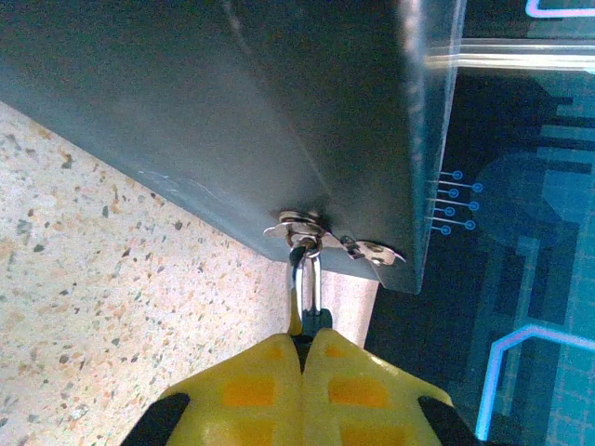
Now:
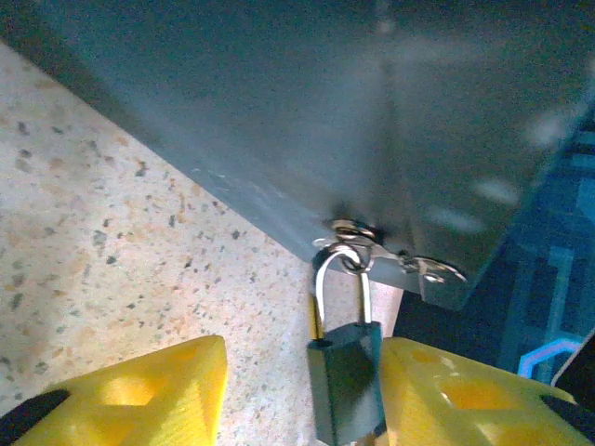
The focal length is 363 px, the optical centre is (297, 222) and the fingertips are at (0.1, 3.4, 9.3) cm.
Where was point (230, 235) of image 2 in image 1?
[172, 226]
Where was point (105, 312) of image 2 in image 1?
[35, 298]
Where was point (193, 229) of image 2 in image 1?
[130, 220]
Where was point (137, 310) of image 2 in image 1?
[70, 297]
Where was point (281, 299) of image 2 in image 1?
[235, 289]
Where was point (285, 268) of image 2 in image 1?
[238, 259]
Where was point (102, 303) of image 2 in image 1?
[31, 289]
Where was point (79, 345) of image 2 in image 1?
[8, 329]
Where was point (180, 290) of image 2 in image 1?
[119, 278]
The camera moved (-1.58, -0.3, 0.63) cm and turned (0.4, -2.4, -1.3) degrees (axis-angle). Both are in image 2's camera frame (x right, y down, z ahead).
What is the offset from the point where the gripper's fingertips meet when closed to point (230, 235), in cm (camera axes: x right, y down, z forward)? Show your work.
In image 1: (172, 226)
Lens distortion: small
Corrected for the turn = (172, 226) rotated by (-0.4, 2.4, 1.3) degrees = (189, 226)
Parallax in x = 189 - 230 = -41 px
Pixels from centre = 189 - 297 = -108 px
Depth = (focal length * move right - pixels from centre * move ahead) / parallax = (363 * (-1.58) - (-108) * 0.63) / (-41) = (-573.54 - (-68.04)) / (-41) = -505.5 / (-41) = 12.3 cm
Right of the camera = (x - centre x) * depth / focal length = (230 - 297) * 12.3 / 363 = -2.3 cm
Down from the camera = (y - centre y) * depth / focal length = (235 - 222) * 12.3 / 363 = 0.4 cm
From the fingertips = (right, down, depth) - fingertips = (-2.3, 0.4, 12.3) - (0.1, 3.4, 9.3) = (-2.4, -3.0, 3.0) cm
Would the fingertips close on that exact spot? no
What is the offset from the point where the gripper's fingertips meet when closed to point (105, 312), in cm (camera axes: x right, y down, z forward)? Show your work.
In image 1: (35, 298)
Lens distortion: small
Corrected for the turn = (35, 298) rotated by (-0.4, 2.4, 1.3) degrees = (55, 293)
Parallax in x = 55 - 105 = -50 px
Pixels from centre = 55 - 297 = -242 px
Depth = (focal length * move right - pixels from centre * move ahead) / parallax = (363 * (-1.58) - (-242) * 0.63) / (-50) = (-573.54 - (-152.46)) / (-50) = -421.08 / (-50) = 8.4 cm
Right of the camera = (x - centre x) * depth / focal length = (105 - 297) * 8.4 / 363 = -4.4 cm
Down from the camera = (y - centre y) * depth / focal length = (312 - 222) * 8.4 / 363 = 2.1 cm
From the fingertips = (right, down, depth) - fingertips = (-4.4, 2.1, 8.4) - (0.1, 3.4, 9.3) = (-4.5, -1.3, -0.9) cm
Would the fingertips close on that exact spot? maybe
